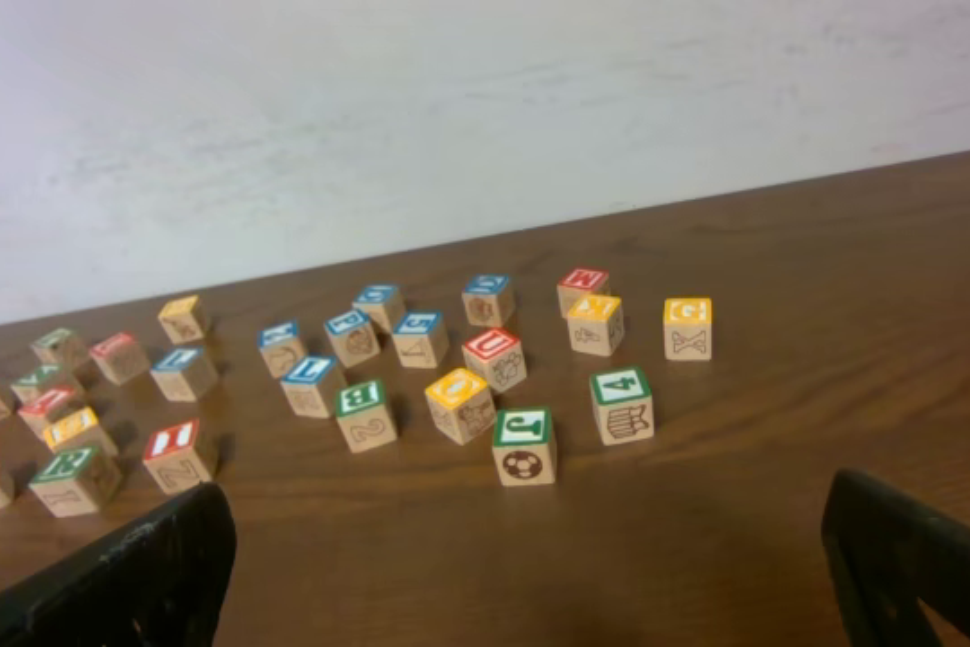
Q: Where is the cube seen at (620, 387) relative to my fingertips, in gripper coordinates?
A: Right by 5.7 cm, down by 10.1 cm, forward by 21.4 cm.
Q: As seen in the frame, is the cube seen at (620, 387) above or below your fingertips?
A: Above.
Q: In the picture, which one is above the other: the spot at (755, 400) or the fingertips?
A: The spot at (755, 400).
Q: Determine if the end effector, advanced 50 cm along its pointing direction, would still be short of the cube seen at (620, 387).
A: Nope.
